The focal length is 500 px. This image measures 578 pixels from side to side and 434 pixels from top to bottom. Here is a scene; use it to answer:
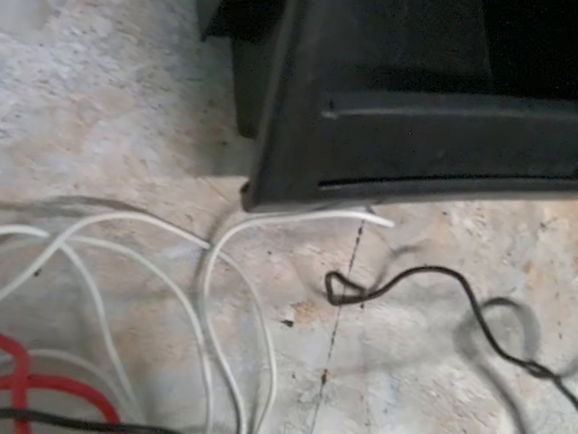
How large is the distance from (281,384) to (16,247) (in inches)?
3.11

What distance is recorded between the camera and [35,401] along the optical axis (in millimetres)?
115

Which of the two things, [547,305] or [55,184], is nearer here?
[55,184]

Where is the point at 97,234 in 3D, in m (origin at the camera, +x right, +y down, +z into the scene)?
(-0.051, 0.005, 0.129)

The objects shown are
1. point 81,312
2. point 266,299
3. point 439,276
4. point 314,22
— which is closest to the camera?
point 314,22

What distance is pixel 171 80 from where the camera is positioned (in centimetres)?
14.6

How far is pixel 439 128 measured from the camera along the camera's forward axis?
0.422ft

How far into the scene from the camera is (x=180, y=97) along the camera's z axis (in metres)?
0.146

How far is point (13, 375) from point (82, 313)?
0.068 feet

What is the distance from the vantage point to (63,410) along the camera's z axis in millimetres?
117

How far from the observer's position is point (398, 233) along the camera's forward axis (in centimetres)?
16.9

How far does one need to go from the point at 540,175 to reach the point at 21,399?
15.1cm

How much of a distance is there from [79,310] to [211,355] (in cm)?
3.7

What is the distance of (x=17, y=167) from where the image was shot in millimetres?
124

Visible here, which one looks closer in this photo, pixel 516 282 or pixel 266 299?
pixel 266 299

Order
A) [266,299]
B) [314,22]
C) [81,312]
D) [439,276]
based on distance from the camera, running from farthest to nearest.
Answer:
[439,276] → [266,299] → [81,312] → [314,22]

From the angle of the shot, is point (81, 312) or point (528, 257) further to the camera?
point (528, 257)

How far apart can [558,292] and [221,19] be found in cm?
15.2

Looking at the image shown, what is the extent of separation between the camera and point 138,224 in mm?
134

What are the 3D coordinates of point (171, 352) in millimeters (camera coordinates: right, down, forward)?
(-32, 35, 131)

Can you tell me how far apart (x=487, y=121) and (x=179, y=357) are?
9.8 centimetres

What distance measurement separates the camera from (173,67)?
146mm

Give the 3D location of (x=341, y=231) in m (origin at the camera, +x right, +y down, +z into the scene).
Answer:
(0.016, 0.005, 0.160)
